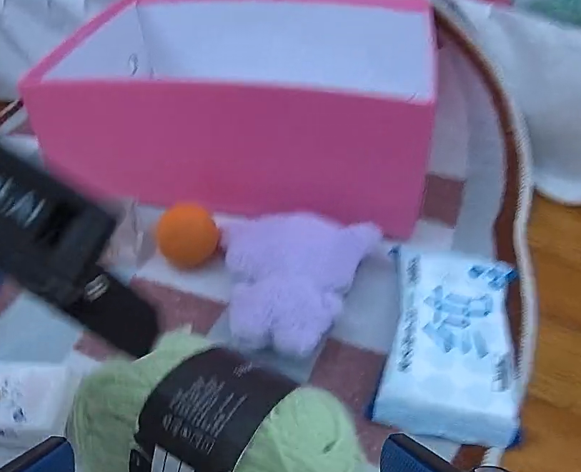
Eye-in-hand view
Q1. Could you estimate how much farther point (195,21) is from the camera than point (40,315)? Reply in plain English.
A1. Something like 18.2cm.

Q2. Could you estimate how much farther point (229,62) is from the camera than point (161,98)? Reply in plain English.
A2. Something like 19.5cm.

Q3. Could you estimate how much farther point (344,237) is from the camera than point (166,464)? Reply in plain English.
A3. Something like 15.9cm.

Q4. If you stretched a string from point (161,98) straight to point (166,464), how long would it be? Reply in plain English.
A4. It comes to 23.8cm.

